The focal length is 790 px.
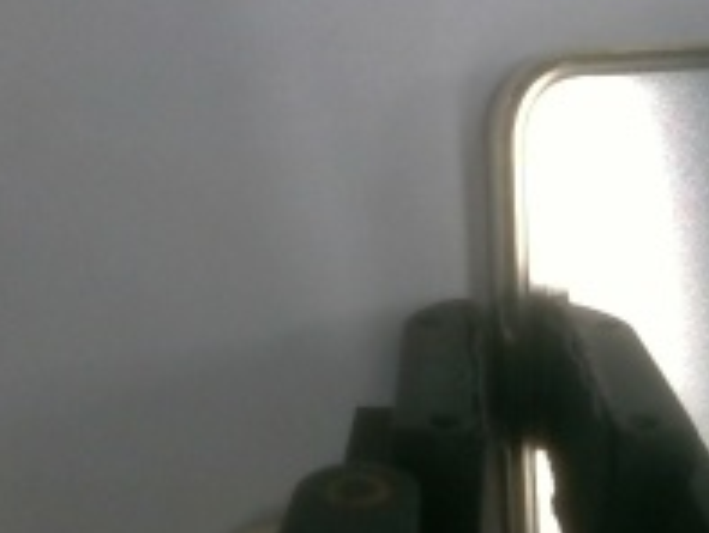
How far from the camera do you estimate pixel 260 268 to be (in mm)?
101

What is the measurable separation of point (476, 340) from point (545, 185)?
0.027 m

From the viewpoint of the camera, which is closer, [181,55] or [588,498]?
[588,498]

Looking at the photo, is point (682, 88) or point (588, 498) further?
point (682, 88)

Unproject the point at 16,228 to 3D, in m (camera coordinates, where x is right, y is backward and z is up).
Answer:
(-0.040, -0.098, 0.004)

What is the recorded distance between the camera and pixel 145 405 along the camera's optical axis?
104mm

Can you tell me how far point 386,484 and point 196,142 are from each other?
0.052m

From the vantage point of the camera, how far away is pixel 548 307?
94 mm

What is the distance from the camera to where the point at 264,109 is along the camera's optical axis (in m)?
0.097

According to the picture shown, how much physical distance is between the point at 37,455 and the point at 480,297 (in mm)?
61

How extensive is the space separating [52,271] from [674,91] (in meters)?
0.082

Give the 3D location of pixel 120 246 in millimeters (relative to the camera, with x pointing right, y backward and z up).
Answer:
(-28, -100, 2)

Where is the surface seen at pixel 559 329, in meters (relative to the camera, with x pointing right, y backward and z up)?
(0.023, -0.085, -0.007)

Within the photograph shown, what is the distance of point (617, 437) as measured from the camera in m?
0.066

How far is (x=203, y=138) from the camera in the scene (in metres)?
0.098

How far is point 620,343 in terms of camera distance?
0.080 metres

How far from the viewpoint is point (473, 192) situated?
0.331 ft

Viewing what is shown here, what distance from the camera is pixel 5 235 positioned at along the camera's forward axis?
9.9 centimetres

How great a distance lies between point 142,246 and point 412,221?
3.4cm

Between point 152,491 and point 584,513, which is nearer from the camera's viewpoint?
point 584,513
